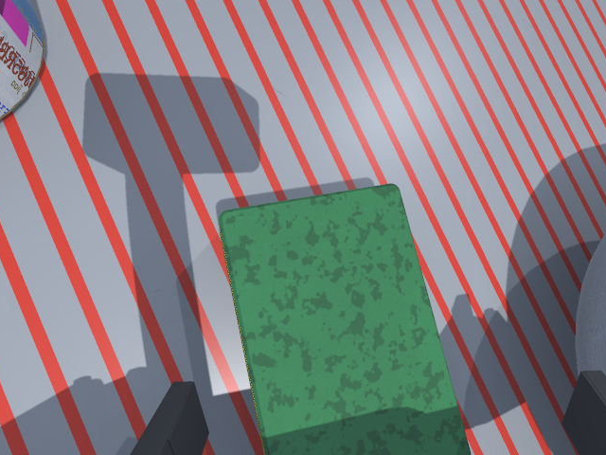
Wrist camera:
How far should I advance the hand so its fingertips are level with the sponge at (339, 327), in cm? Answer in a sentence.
Counting only the direction the gripper points, the sponge at (339, 327) is ahead of the jaw tips by 1.9 cm.
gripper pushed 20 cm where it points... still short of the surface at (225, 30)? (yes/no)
no
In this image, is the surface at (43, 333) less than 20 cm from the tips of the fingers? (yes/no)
yes
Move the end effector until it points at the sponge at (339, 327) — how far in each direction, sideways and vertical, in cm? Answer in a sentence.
To center the sponge at (339, 327) on the tool axis, the gripper moves 1.3 cm left and 1.0 cm up.
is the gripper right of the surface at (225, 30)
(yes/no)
yes
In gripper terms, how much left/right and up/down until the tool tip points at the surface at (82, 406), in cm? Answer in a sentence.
For a straight-on approach to the surface at (82, 406), shift the end effector 9.2 cm left and 1.0 cm down.
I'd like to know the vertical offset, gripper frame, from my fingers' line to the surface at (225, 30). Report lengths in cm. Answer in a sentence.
In the gripper frame, the surface at (225, 30)'s up/down displacement from the approach line is 9.3 cm up.
